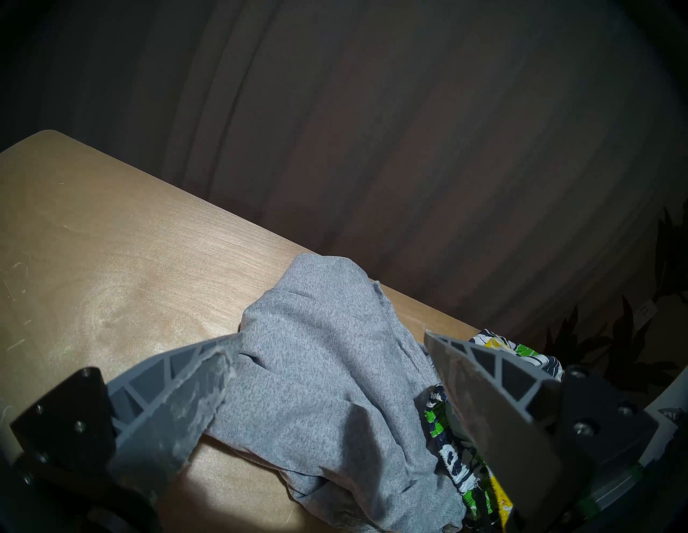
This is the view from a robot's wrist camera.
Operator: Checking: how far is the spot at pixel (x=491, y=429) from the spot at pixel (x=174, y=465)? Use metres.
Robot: 0.092 m
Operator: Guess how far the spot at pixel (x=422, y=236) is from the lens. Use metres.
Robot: 0.912 m
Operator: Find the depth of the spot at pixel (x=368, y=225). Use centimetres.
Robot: 90.4 cm
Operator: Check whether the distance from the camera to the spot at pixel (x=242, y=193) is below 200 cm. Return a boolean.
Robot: true
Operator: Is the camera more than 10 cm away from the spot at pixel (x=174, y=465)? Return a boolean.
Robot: false
